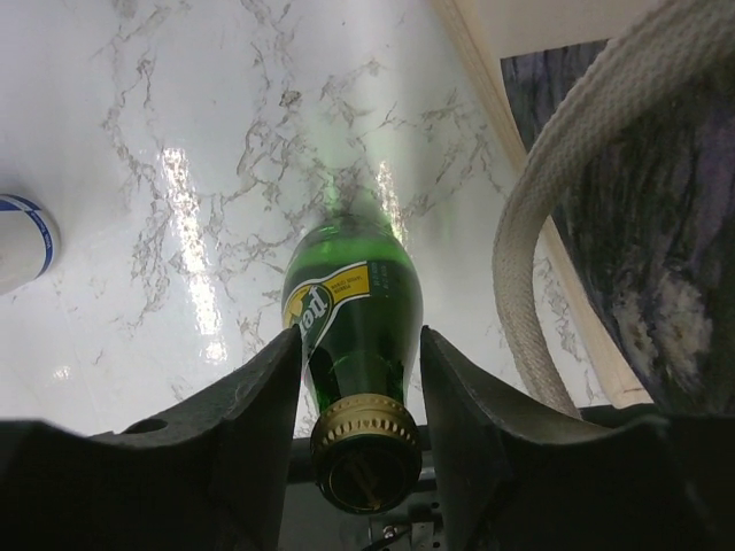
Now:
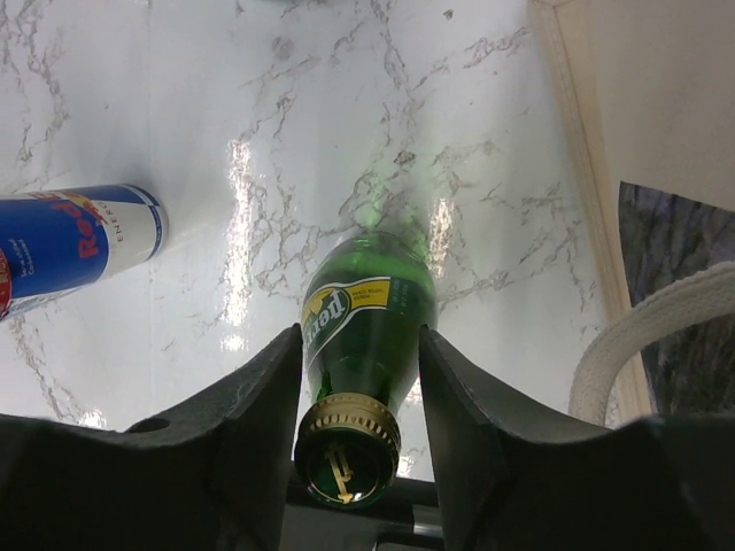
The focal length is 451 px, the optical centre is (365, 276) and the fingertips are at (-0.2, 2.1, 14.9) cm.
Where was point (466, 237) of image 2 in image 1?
[375, 168]
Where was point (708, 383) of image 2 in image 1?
[609, 233]
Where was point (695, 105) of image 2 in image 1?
out of view
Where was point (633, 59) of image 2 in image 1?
out of view
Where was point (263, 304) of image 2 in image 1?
[186, 289]
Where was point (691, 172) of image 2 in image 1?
[553, 19]
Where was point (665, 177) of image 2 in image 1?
[534, 36]
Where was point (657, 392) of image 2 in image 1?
[575, 263]
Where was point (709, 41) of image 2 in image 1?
out of view
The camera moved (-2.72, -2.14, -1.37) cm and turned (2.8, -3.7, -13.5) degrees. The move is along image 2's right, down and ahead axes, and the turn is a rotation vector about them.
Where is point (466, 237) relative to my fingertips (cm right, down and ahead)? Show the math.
Same point in image 1: (375, 168)
Lens distortion: small
Corrected for the turn = (375, 168) rotated by (-2.8, 3.7, 13.5) degrees = (426, 199)
Shift in x = 426 - 466 = -40 px
Pixels from centre = 426 - 365 = 61 px
Depth = (focal length * move right - pixels from centre * move ahead) / shift = (451 * (-2.72) - 61 * (-1.37)) / (-40) = (-1226.72 - (-83.57)) / (-40) = -1143.15 / (-40) = 28.6 cm
Right of the camera = (x - centre x) * depth / focal length = (466 - 365) * 28.6 / 451 = 6.4 cm
Down from the camera = (y - centre y) * depth / focal length = (237 - 276) * 28.6 / 451 = -2.5 cm
Offset = (right, down, depth) - fingertips = (6.4, -2.5, 28.6) - (-0.2, 2.1, 14.9) = (6.6, -4.6, 13.7) cm
Between the fingers? no
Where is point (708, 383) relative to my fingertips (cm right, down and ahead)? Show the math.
Same point in image 1: (609, 233)
Lens distortion: small
Corrected for the turn = (609, 233) rotated by (-2.8, 3.7, 13.5) degrees = (649, 318)
Shift in y = 318 - 383 = -65 px
Pixels from centre = 318 - 276 = 42 px
Depth = (focal length * move down - pixels from centre * move ahead) / shift = (451 * (-2.14) - 42 * (-1.37)) / (-65) = (-965.14 - (-57.54)) / (-65) = -907.6 / (-65) = 14.0 cm
Right of the camera ~ 10.8 cm
Down from the camera ~ 3.4 cm
Offset = (right, down, depth) - fingertips = (10.8, 3.4, 14.0) - (-0.2, 2.1, 14.9) = (11.0, 1.3, -0.9) cm
Between the fingers? no
